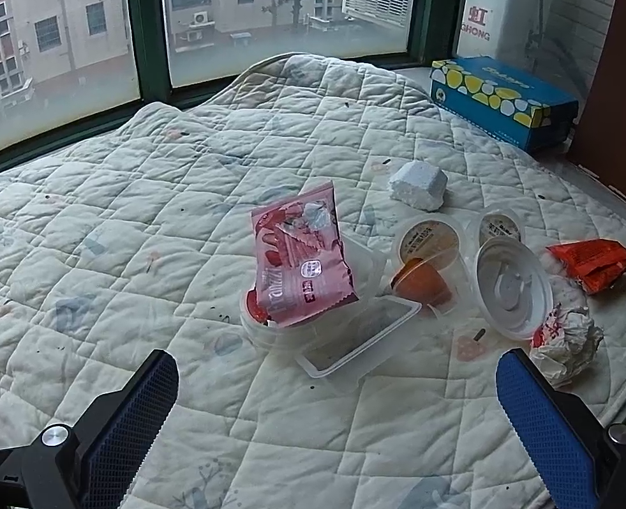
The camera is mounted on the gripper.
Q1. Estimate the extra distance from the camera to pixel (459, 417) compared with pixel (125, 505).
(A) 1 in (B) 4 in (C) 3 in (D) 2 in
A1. (D)

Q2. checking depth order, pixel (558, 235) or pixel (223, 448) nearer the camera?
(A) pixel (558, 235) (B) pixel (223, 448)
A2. (B)

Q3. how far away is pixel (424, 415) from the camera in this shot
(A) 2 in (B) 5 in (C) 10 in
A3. (C)

